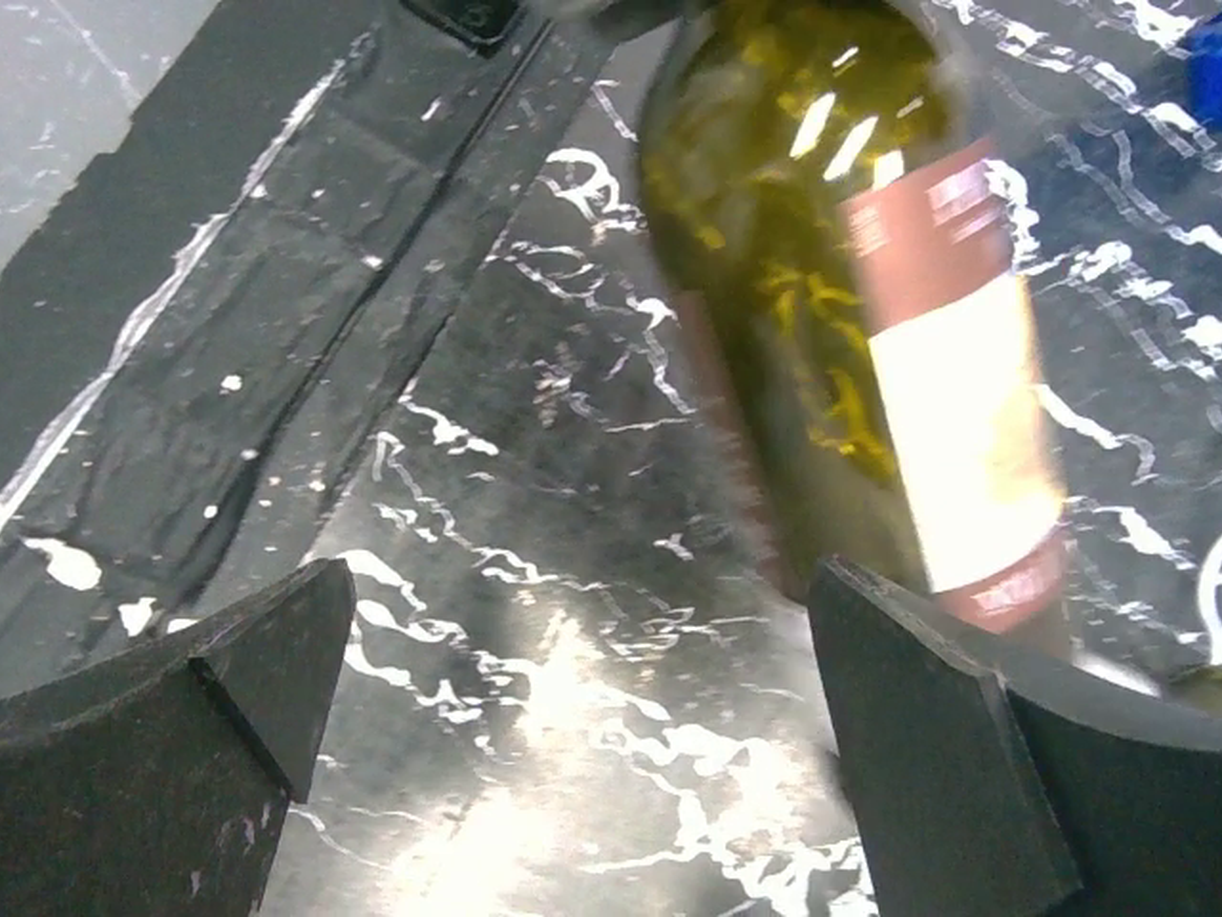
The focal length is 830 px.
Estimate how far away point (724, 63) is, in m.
0.163
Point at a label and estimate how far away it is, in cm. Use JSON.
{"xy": [940, 285], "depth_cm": 15.7}
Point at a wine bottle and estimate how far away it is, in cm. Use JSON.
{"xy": [816, 195], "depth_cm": 15.6}
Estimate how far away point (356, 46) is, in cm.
36.6
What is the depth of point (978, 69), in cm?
43.7
